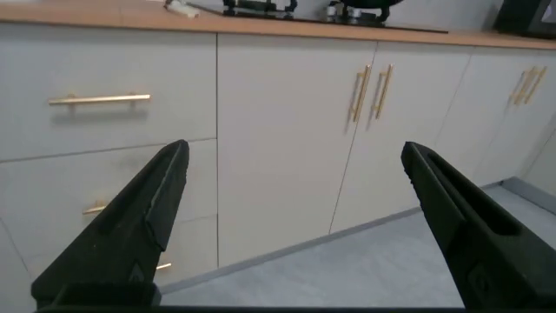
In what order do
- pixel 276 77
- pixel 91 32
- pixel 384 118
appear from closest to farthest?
pixel 91 32
pixel 276 77
pixel 384 118

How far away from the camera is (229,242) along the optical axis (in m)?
0.843

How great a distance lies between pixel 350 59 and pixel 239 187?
1.389ft

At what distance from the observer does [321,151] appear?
817mm

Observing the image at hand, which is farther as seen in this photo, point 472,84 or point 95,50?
point 472,84

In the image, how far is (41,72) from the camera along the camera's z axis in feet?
1.428

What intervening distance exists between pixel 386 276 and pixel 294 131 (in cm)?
65.4

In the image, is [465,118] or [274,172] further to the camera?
[465,118]

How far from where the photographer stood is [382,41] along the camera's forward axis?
2.291ft

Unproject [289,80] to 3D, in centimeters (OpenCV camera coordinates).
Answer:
(3.0, -17.0, 64.2)

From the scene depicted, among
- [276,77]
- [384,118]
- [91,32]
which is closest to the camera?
[91,32]

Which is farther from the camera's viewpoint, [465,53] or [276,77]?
[465,53]

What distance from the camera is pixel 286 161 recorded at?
0.773 meters

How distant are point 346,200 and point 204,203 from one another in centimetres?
51.4

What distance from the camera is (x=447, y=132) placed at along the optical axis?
1068 millimetres

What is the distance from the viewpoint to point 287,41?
58.6 cm

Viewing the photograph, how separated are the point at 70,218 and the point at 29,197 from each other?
3.30 inches

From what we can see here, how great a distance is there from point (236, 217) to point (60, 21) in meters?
0.577

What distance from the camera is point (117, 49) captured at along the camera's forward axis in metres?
0.465

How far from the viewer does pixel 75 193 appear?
0.553 metres

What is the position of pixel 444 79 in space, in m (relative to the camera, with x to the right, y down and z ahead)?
(0.532, -0.241, 0.894)

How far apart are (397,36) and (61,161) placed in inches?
30.60

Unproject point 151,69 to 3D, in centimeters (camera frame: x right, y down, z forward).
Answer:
(-22.3, -15.4, 50.5)
